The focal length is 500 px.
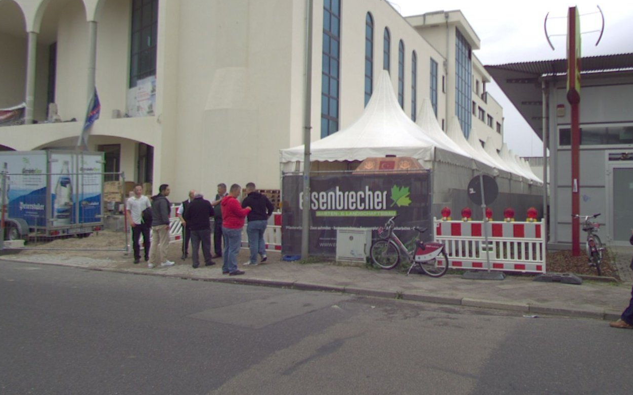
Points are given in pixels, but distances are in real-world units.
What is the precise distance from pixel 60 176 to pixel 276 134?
767 cm

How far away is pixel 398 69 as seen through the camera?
28.5m

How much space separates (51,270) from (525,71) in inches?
487

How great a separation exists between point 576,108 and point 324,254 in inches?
318

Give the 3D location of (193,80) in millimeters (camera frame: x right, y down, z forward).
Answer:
(-4897, -4617, 20765)

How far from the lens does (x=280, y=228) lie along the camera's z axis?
11793mm

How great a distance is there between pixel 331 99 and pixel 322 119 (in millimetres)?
1229

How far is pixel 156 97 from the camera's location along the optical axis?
20.6 metres

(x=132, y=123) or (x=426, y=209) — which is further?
(x=132, y=123)

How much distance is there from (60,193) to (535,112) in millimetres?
16697

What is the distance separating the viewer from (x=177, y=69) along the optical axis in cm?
2115

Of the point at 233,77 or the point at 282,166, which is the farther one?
the point at 233,77

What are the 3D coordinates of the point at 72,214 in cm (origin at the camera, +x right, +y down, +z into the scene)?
(-686, 44, 1519)

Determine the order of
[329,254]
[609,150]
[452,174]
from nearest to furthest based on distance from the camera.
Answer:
1. [329,254]
2. [609,150]
3. [452,174]

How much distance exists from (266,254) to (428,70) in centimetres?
2640

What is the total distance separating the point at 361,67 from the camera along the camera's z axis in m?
24.0

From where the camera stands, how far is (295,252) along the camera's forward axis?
1151 centimetres

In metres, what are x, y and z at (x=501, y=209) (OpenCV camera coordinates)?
(8.23, 0.54, 21.77)

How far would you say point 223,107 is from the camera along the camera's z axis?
62.5 ft

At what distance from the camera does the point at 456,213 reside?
14.6m

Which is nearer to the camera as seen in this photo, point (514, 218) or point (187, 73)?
point (187, 73)

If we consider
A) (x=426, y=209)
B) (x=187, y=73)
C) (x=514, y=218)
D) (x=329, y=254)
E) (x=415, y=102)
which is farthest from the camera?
(x=415, y=102)

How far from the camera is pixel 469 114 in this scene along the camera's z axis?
4319 cm
